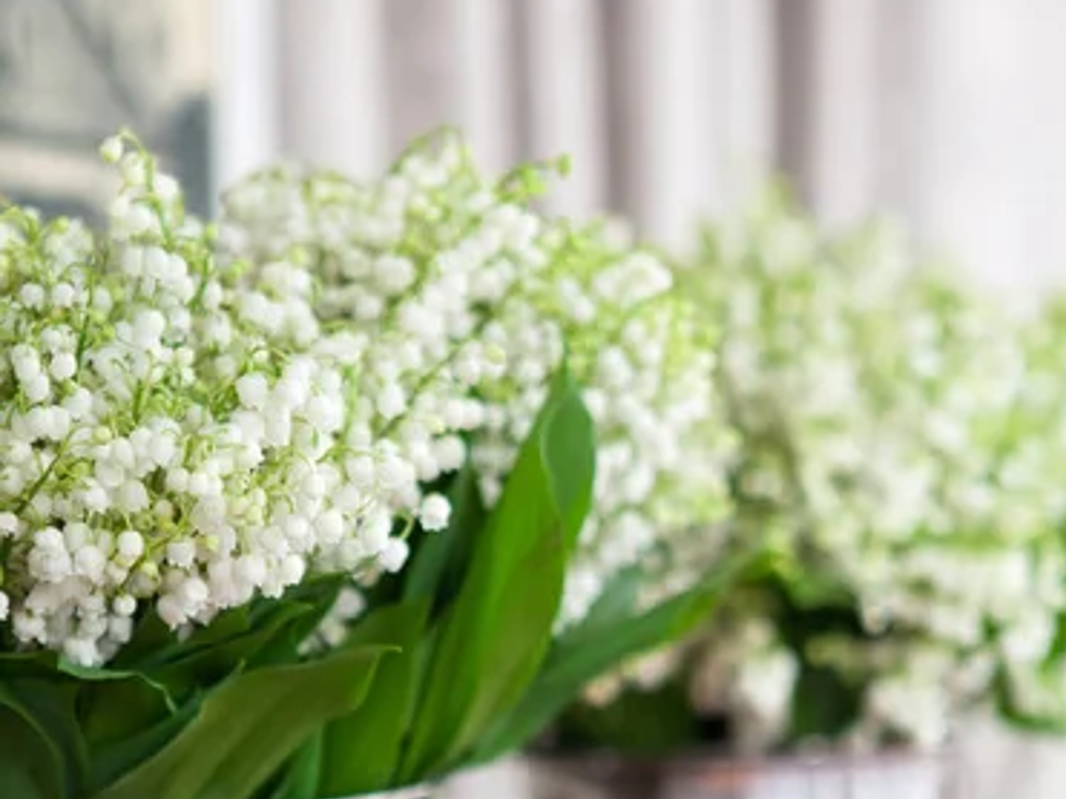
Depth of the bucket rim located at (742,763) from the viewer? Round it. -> 100 centimeters or so.
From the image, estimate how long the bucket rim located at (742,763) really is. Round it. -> It measures roughly 12 centimeters.
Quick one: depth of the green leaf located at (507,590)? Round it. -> Somewhere near 82 centimeters.
